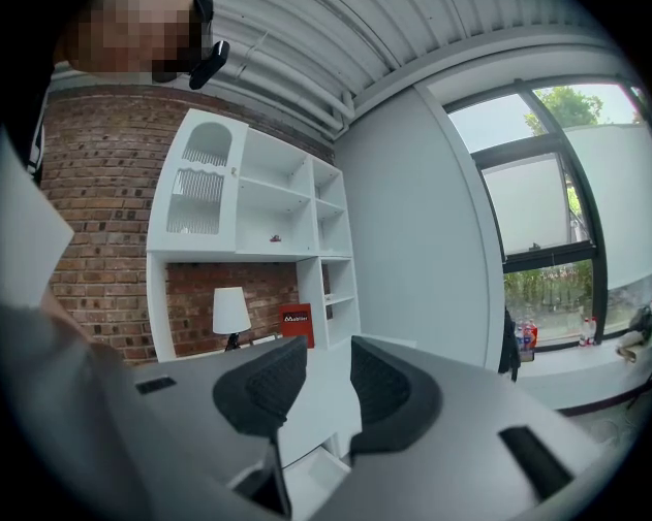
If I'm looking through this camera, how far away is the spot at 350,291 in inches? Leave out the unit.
39.5
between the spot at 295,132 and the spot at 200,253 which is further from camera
spot at 295,132
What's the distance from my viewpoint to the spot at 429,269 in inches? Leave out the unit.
35.8
